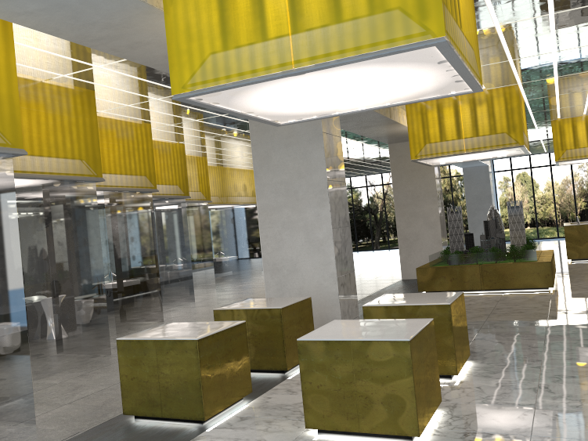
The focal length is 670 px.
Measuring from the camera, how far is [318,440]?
7904 millimetres

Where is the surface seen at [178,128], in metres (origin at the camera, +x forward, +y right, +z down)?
(21.05, -3.65, -2.93)

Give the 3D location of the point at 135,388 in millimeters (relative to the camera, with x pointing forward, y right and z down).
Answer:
(8857, -2145, 2295)

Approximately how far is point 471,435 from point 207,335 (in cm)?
329

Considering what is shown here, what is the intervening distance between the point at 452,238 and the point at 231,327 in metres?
15.5

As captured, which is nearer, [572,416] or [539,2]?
[572,416]

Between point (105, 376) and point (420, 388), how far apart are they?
6.48 metres

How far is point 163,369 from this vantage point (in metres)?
8.71

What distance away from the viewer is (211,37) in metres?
7.68

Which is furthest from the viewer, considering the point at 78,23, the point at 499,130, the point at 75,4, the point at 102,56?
the point at 499,130

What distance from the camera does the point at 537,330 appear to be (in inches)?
566

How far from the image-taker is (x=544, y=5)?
41.5 ft

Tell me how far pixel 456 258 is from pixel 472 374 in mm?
11243

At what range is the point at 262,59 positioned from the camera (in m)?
7.47

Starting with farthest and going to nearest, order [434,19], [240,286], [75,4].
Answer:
[240,286] → [75,4] → [434,19]

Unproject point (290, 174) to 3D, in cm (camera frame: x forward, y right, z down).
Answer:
(1449, -11, -98)

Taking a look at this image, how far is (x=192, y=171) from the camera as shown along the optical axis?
93.2 ft

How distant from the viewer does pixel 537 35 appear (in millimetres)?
14866

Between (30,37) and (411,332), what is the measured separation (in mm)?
7243

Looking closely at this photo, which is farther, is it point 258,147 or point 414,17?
point 258,147

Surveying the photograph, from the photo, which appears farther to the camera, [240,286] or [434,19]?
[240,286]

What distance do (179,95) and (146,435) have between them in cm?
429

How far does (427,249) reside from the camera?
89.7 ft
